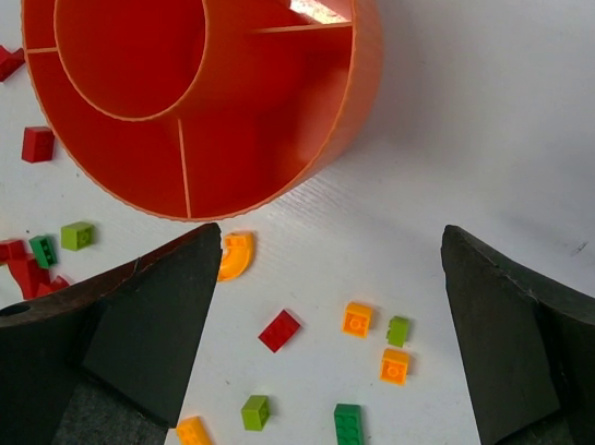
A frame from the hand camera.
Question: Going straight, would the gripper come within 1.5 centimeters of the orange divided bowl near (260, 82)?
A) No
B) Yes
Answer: A

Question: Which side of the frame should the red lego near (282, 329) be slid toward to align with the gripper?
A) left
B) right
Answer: B

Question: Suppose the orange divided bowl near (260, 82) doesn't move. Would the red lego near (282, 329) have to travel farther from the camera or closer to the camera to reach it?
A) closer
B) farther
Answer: A

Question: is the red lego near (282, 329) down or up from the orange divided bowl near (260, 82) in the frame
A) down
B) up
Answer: A

